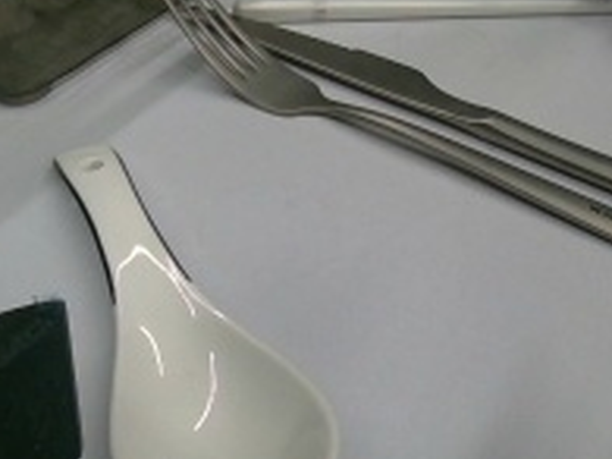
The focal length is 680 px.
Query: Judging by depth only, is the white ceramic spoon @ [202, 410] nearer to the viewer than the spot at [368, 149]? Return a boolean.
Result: True
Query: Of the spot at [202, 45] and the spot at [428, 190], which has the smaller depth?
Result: spot at [428, 190]
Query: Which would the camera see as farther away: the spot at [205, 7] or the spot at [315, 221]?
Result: spot at [205, 7]
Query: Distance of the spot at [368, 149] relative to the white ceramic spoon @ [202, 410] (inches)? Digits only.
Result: 4.2
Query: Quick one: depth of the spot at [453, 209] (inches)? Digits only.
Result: 8.1
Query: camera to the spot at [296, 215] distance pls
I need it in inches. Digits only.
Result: 7.9
